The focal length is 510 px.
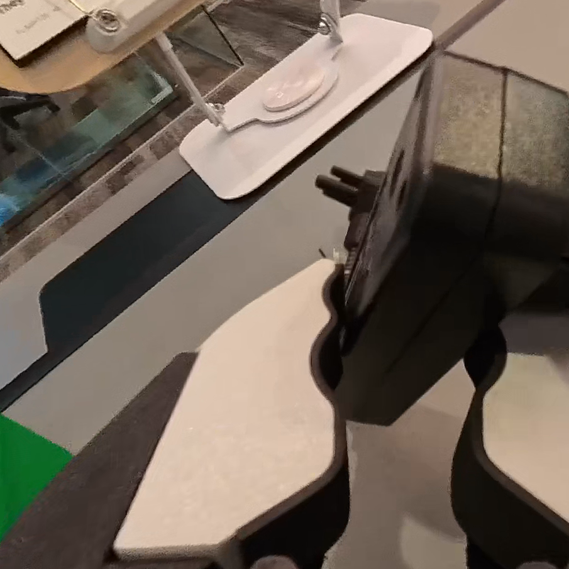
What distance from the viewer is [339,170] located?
8.66 inches

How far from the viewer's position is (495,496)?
64 millimetres

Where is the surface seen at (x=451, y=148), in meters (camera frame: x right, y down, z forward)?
(0.024, -0.020, 0.069)

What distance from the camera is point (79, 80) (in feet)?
1.117

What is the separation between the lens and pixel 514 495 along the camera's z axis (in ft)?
0.203

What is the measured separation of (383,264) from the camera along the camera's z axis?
8.2 centimetres

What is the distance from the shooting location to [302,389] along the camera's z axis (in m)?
0.087

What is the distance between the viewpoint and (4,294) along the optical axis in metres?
0.534

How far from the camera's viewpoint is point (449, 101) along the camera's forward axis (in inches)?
2.91

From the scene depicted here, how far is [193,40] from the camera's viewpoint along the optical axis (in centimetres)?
342.4
